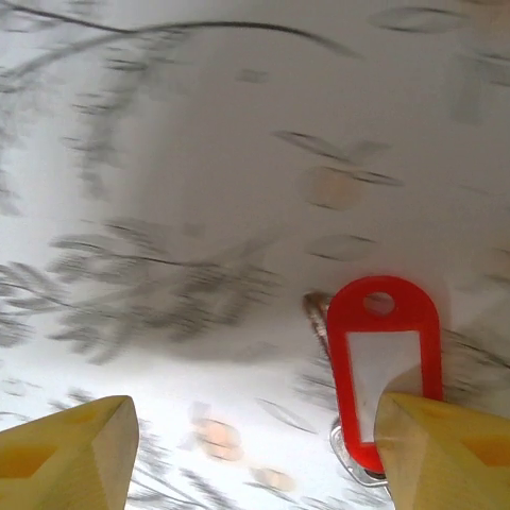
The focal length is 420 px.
Quick one: lateral offset from the jaws to the red key tag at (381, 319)? Tell me briefly.
Close to 0.025 meters right.
What's the image-vertical offset of the red key tag from the gripper's line in the wrist camera? Tell me briefly.
Approximately 0.023 meters up.
